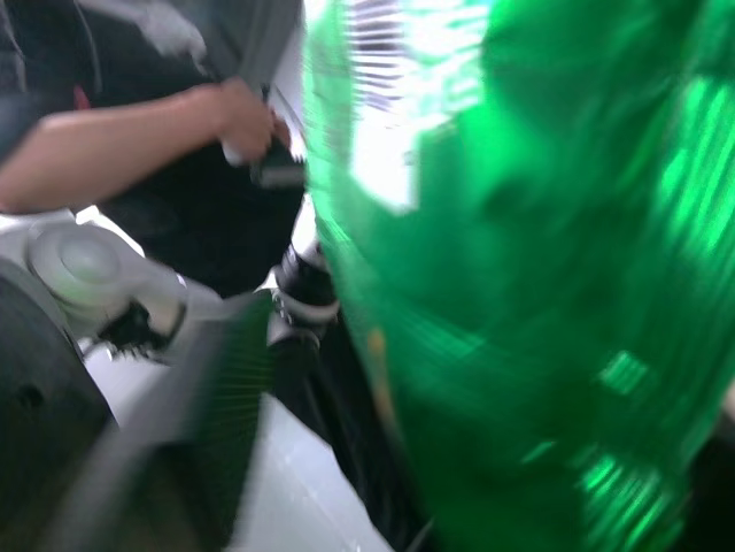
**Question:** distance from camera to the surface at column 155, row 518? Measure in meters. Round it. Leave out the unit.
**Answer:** 0.06

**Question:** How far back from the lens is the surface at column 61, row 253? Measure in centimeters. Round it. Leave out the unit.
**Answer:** 27

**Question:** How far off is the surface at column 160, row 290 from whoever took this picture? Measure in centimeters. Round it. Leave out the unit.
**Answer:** 31

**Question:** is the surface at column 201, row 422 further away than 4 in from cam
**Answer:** no

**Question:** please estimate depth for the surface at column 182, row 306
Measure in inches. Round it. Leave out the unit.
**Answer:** 13

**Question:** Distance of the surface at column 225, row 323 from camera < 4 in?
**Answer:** yes

